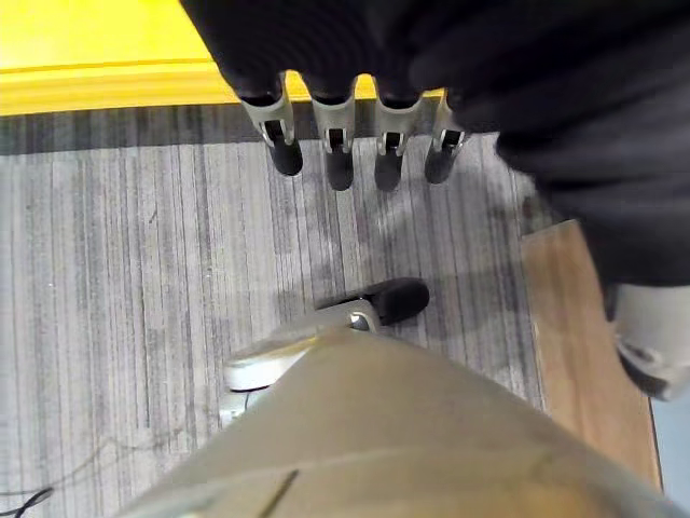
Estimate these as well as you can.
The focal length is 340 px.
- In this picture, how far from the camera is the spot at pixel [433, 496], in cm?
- Approx. 10.0 cm.
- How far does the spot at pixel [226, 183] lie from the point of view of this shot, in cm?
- Approx. 57.7 cm.
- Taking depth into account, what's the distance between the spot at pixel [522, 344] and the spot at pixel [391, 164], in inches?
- Approx. 18.6 in.
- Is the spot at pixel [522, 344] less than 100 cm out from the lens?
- Yes.
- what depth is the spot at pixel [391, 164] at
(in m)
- Approx. 0.177 m.
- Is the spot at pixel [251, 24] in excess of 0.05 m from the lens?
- Yes.
